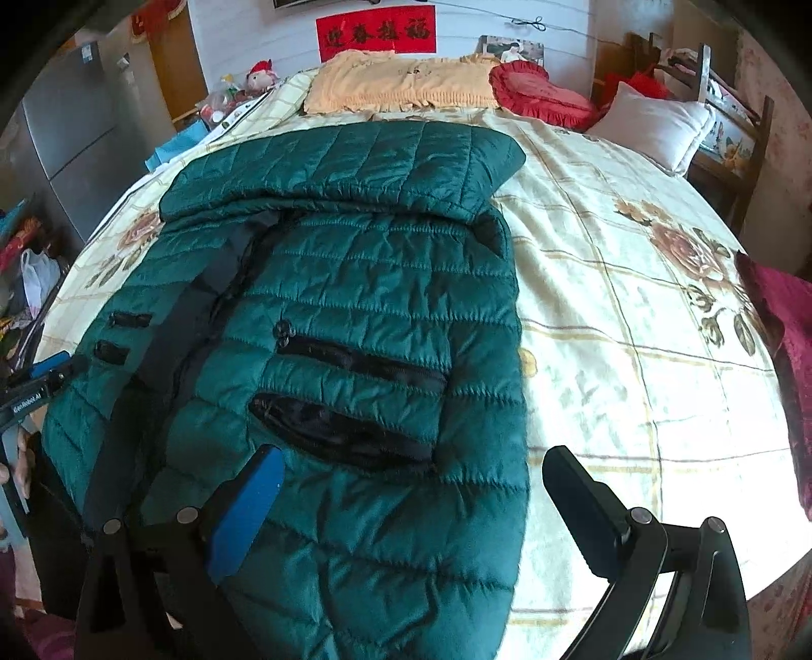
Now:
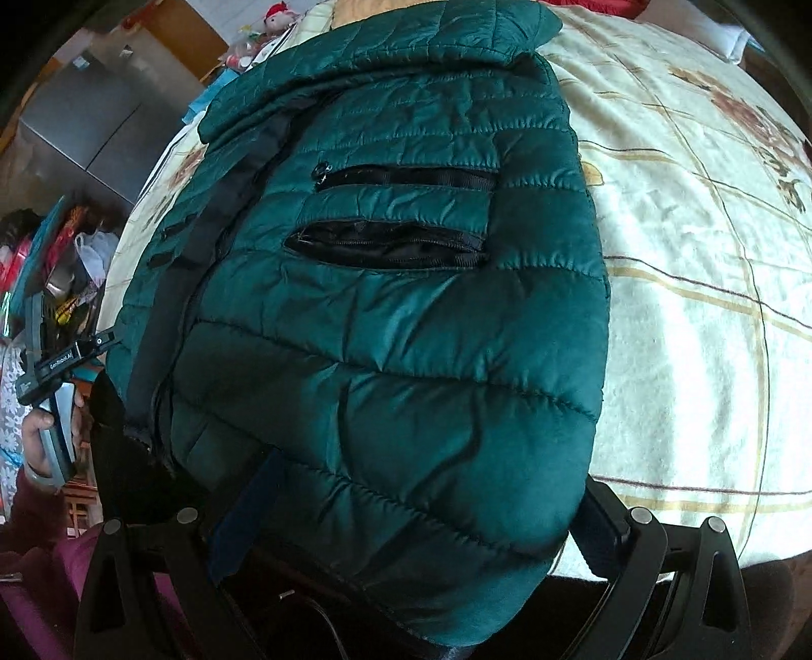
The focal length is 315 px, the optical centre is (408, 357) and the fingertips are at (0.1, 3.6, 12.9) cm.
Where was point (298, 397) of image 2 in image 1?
[280, 566]
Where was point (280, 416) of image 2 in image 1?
[265, 577]
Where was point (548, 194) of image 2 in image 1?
[491, 410]
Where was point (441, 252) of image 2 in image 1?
[398, 459]
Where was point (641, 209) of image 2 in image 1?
[566, 395]
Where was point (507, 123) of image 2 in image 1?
[463, 314]
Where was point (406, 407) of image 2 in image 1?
[378, 587]
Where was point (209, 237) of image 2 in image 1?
[168, 365]
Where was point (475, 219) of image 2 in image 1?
[427, 428]
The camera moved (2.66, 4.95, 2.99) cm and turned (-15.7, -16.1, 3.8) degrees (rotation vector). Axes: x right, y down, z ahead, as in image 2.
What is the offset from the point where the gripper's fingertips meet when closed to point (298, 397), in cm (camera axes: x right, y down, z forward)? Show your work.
In image 1: (280, 566)
Lens distortion: too large to triangulate
Estimated depth ≈ 11.7 cm
Right of the camera ≈ -4.3 cm
Down from the camera ≈ 1.6 cm
From the fingertips = (right, down, depth) − fingertips = (-4.3, 1.6, 11.7) − (0.1, 3.6, 12.9) = (-4.4, -2.0, -1.2) cm
Between the fingers? no
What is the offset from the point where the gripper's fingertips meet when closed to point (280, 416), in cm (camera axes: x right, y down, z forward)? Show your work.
In image 1: (265, 577)
Lens distortion: too large to triangulate
Estimated depth ≈ 11.8 cm
Right of the camera ≈ -5.2 cm
Down from the camera ≈ 2.4 cm
From the fingertips = (right, down, depth) − fingertips = (-5.2, 2.4, 11.8) − (0.1, 3.6, 12.9) = (-5.3, -1.2, -1.1) cm
Between the fingers? no
